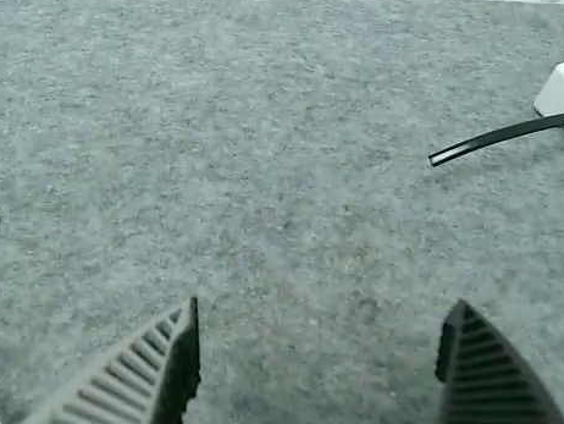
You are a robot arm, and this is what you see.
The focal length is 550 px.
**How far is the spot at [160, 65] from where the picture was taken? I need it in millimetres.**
326 mm

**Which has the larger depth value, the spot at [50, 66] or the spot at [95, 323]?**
the spot at [50, 66]

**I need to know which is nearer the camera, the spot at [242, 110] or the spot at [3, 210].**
the spot at [3, 210]

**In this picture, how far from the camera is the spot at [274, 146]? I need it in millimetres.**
281 mm

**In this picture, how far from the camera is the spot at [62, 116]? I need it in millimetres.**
284 mm

